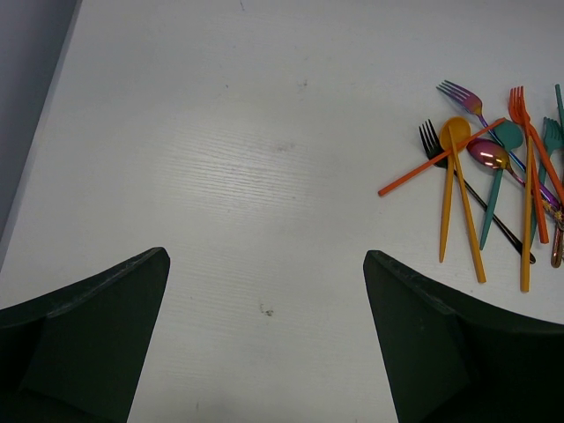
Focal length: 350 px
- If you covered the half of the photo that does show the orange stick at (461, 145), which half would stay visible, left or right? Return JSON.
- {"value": "left"}
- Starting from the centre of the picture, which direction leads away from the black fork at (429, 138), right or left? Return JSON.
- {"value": "left"}
